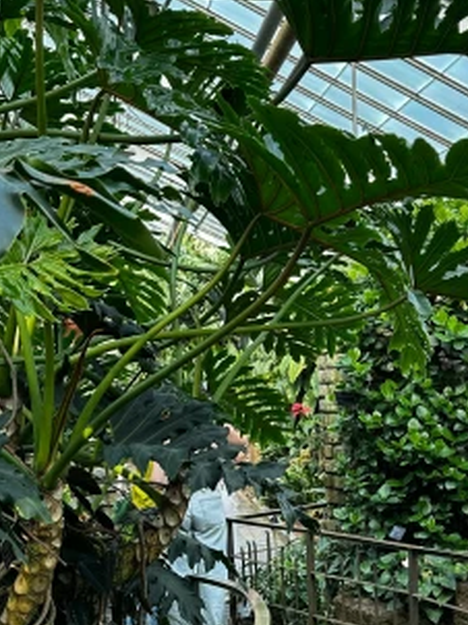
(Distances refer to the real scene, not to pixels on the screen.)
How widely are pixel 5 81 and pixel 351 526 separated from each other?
14.1 ft

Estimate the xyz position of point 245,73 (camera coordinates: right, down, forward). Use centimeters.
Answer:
(3, -49, 230)

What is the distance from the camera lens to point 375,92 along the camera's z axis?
8.73 meters

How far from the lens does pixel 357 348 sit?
5.97 metres

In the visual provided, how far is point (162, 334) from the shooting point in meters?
2.08

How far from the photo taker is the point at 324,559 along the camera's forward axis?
256 inches

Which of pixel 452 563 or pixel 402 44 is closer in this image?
pixel 402 44

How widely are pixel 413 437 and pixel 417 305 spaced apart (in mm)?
3903

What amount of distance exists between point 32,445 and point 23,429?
41 mm

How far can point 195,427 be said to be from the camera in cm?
240

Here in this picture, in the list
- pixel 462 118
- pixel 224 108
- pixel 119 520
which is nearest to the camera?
pixel 224 108

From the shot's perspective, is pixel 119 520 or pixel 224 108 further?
pixel 119 520

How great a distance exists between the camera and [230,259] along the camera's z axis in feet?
6.35

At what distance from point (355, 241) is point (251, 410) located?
179 cm

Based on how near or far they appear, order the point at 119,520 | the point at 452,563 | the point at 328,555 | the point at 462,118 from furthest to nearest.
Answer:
the point at 462,118, the point at 328,555, the point at 452,563, the point at 119,520

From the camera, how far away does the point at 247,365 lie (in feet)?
10.2

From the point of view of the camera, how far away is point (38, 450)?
2.08 meters

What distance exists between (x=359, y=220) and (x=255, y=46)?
652 cm

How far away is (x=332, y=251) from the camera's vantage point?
88.5 inches

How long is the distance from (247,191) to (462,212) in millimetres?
4037

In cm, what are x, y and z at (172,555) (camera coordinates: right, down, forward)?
(-16, 63, 273)

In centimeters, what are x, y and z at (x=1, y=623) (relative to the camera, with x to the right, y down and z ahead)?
(-47, 64, 218)

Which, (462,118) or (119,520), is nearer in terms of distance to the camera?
(119,520)
